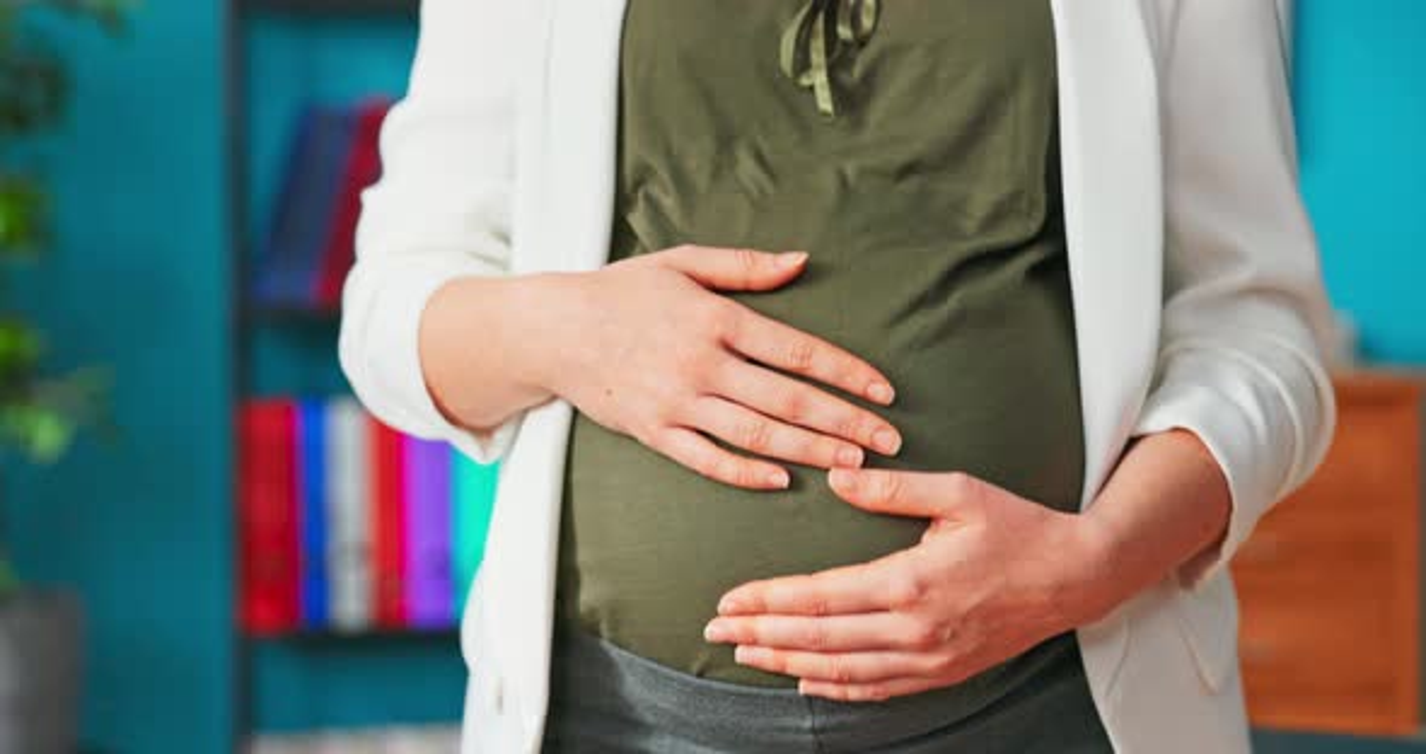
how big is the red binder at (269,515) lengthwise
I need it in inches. 12
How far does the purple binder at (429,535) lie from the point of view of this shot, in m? 3.89
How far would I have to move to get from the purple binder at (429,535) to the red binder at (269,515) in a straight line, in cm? 21
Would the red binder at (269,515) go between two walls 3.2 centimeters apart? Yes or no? No.
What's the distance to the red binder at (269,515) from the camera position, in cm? 387
